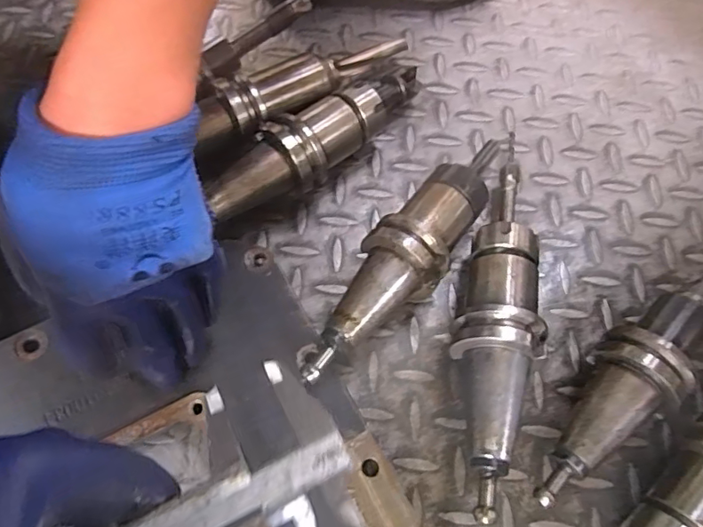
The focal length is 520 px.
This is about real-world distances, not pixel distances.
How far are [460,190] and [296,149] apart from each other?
0.405ft

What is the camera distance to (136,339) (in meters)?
0.290

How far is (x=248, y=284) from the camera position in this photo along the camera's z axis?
1.230 feet

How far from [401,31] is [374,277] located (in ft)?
0.971

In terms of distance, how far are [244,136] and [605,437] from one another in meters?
0.327

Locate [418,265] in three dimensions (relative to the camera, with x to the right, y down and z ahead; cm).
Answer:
(4.5, 0.1, 35.0)

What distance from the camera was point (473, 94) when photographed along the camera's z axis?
1.596ft

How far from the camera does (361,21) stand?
1.705 feet

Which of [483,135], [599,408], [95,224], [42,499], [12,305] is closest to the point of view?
[42,499]

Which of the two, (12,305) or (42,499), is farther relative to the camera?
(12,305)

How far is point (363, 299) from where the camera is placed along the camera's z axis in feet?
1.125

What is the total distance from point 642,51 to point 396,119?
10.28 inches

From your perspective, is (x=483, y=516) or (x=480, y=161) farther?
(x=480, y=161)

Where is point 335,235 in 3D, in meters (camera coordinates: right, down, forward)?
(-0.013, -0.022, 0.419)

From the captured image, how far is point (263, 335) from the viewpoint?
36.2 centimetres

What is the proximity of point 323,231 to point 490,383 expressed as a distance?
17.6cm

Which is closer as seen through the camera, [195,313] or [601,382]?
[195,313]

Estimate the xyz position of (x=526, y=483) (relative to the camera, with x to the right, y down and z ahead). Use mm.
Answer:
(118, 148, 350)

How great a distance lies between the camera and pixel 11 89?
0.489 meters

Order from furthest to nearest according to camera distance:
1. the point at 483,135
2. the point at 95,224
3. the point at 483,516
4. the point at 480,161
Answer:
the point at 483,135
the point at 480,161
the point at 483,516
the point at 95,224

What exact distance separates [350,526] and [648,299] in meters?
0.282

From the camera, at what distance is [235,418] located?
0.341 m

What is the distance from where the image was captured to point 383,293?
34.9 cm
